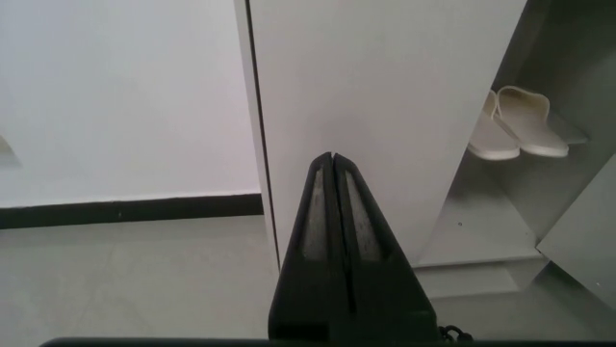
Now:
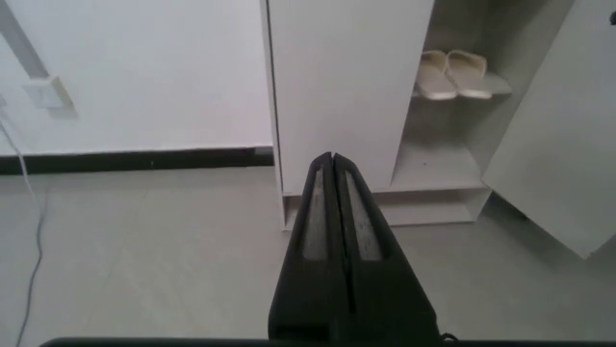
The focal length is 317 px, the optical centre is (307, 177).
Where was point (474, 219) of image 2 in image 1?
[522, 289]
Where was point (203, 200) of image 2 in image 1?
[180, 265]
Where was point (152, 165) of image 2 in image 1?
[119, 217]
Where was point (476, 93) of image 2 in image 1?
[546, 150]
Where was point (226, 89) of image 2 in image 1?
[204, 129]
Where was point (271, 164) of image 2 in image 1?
[262, 211]
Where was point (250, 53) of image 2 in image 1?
[233, 86]
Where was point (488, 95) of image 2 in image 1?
[563, 154]
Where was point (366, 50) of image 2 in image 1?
[397, 105]
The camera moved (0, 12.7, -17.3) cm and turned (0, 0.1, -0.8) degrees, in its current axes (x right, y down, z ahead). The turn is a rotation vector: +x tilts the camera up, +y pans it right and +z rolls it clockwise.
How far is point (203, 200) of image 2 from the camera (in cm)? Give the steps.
Same point in image 1: (180, 265)
Lens distortion: small
With the camera's turn undone = (180, 265) rotated by (0, -0.1, 0.8) degrees = (178, 263)
Parallax in y = 263 - 200 = 63 px
Pixels from centre = 263 - 177 = 86 px
Depth = (focal length * move down - pixels from centre * move ahead) / parallax = (317 * 12.7 - 86 * (-17.3)) / 63 = (4025.9 - (-1487.8)) / 63 = 5513.7 / 63 = 87.5 cm
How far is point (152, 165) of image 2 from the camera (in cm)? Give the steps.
Same point in image 1: (119, 217)
Lens distortion: small
With the camera's turn undone = (119, 217) rotated by (0, -0.1, 0.8) degrees = (118, 214)
Parallax in y = 214 - 165 = 49 px
Pixels from centre = 214 - 177 = 37 px
Depth = (focal length * move down - pixels from centre * move ahead) / parallax = (317 * 12.7 - 37 * (-17.3)) / 49 = (4025.9 - (-640.1)) / 49 = 4666 / 49 = 95.2 cm
